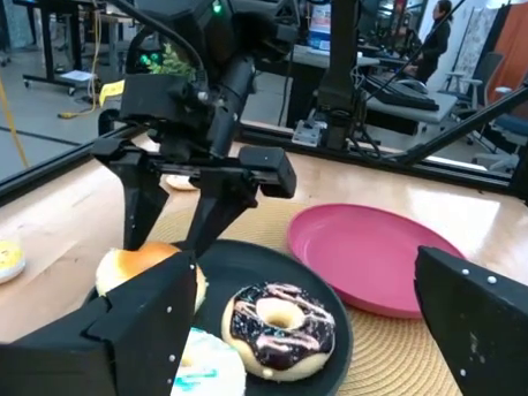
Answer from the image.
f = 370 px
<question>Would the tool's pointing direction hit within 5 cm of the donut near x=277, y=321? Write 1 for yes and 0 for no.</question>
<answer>0</answer>
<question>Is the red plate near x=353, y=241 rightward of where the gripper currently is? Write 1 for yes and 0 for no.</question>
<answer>1</answer>
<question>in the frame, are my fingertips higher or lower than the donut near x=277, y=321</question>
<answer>higher</answer>
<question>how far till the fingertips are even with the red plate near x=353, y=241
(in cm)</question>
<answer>about 30.0 cm</answer>
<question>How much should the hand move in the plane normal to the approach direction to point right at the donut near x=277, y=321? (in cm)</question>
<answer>0.4 cm left; 12.5 cm down</answer>
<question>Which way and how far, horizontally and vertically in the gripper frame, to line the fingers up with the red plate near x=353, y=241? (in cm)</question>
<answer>8.9 cm right; 15.0 cm down</answer>
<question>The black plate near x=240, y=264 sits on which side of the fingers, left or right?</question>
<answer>left</answer>
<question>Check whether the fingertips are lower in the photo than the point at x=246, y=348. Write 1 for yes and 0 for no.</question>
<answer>0</answer>
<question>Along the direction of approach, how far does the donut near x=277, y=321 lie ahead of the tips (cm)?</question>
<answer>about 12.5 cm</answer>
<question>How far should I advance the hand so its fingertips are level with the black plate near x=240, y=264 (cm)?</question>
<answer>about 21.6 cm</answer>
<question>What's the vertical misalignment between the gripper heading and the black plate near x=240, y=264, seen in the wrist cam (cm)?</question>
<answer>13.1 cm down</answer>
